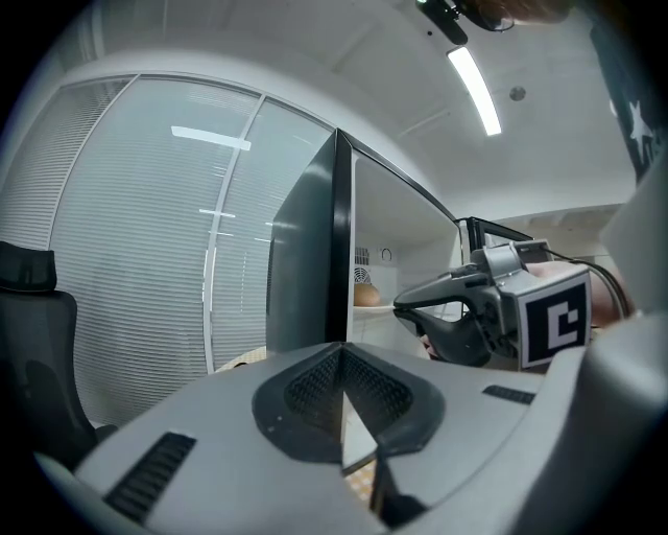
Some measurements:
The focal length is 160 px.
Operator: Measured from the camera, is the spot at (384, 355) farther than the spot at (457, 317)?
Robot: No
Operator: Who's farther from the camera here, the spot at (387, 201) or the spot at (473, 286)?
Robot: spot at (387, 201)
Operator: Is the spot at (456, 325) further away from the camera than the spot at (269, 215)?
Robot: No
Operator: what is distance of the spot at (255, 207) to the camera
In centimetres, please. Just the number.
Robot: 80.1
